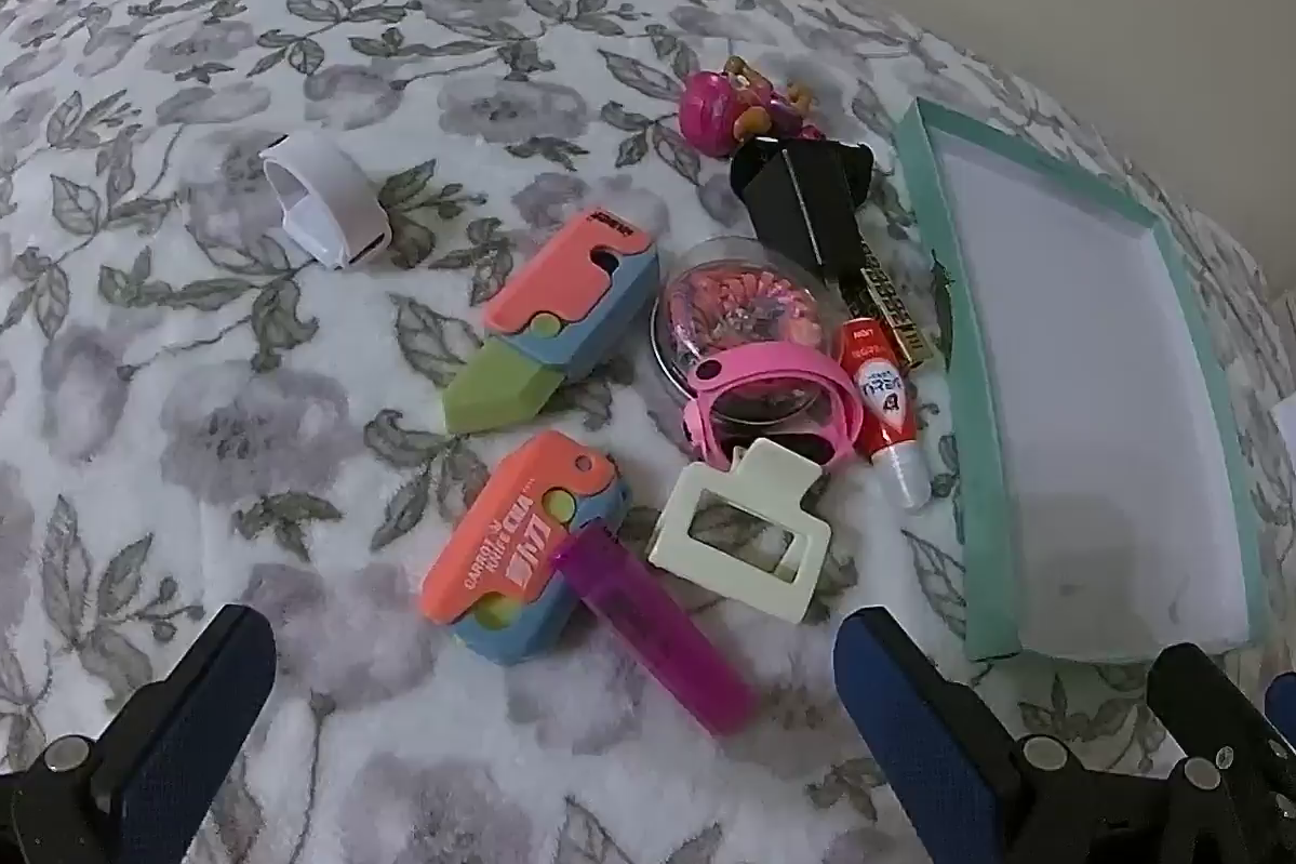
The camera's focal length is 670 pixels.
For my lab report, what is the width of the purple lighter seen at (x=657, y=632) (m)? about 0.019 m
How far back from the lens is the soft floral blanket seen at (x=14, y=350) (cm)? about 22.0 cm
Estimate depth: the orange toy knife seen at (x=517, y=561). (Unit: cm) about 18.6 cm
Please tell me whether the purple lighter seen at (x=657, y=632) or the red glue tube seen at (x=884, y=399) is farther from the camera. the red glue tube
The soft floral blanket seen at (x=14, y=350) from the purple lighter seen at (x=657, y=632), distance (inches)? about 11.1 in
